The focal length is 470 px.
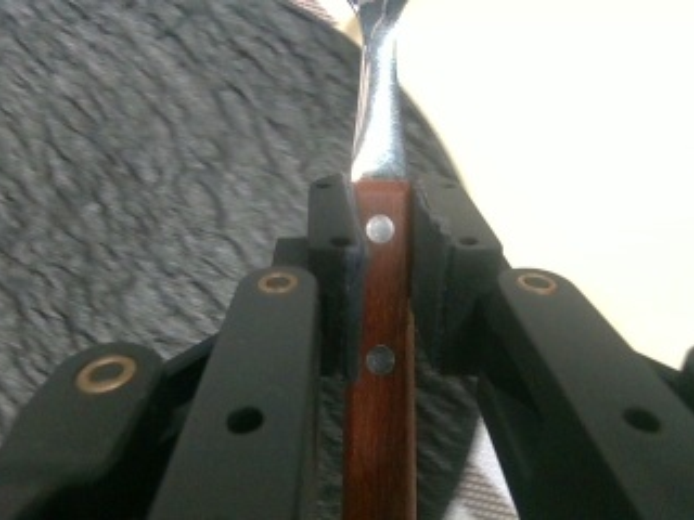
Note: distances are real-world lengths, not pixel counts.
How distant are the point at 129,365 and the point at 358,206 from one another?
55mm

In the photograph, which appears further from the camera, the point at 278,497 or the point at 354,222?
the point at 354,222

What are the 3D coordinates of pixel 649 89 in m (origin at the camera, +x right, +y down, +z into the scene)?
(0.119, -0.067, 0.183)

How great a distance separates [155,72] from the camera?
0.480 ft

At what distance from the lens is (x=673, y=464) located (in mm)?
48

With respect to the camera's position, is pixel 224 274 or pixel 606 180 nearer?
pixel 224 274

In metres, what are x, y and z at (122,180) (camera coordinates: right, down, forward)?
(-0.068, -0.024, 0.143)

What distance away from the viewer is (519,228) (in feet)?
0.538

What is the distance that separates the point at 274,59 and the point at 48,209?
82 mm

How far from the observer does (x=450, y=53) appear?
0.177 meters

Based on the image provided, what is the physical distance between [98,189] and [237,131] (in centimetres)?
4.5

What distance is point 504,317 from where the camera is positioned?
7.6 centimetres

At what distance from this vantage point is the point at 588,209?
168 mm

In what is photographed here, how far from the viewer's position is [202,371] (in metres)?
0.075

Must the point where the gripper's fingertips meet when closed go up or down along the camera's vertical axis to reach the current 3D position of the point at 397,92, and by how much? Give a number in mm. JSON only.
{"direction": "up", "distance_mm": 35}

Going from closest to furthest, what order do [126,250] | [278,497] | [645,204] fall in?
[278,497] < [126,250] < [645,204]

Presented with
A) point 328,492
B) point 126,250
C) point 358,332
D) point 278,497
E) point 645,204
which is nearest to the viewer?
point 278,497

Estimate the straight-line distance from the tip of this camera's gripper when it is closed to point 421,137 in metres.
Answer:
0.051

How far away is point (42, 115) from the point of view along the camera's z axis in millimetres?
141

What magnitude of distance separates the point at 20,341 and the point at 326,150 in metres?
0.103

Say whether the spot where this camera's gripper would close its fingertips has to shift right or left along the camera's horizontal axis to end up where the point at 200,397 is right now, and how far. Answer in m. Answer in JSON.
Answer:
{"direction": "left", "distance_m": 0.023}

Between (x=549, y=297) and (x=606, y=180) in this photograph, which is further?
(x=606, y=180)

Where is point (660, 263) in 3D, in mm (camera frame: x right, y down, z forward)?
(113, 1, 167)

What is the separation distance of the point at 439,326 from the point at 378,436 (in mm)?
28

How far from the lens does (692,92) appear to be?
0.609ft

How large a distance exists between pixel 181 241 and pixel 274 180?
0.110 feet

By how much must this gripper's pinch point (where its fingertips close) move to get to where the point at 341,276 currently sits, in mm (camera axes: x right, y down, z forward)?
(-6, 7, -23)
